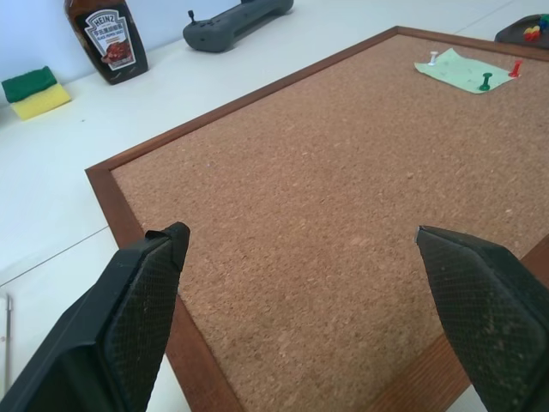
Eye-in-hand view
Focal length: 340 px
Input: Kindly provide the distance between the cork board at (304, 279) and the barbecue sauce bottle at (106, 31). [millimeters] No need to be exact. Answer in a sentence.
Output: In the real scene, the cork board at (304, 279) and the barbecue sauce bottle at (106, 31) are separated by 507 mm, point to point.
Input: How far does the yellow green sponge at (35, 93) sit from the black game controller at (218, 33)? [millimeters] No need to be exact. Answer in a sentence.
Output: The direct distance between the black game controller at (218, 33) and the yellow green sponge at (35, 93) works out to 278 mm.
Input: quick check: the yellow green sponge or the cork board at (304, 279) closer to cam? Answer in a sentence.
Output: Looking at the yellow green sponge and the cork board at (304, 279), what sits nearer the lens is the cork board.
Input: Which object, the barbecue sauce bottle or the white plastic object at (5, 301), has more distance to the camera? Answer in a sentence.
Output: Of the barbecue sauce bottle and the white plastic object at (5, 301), the camera is farther from the barbecue sauce bottle.
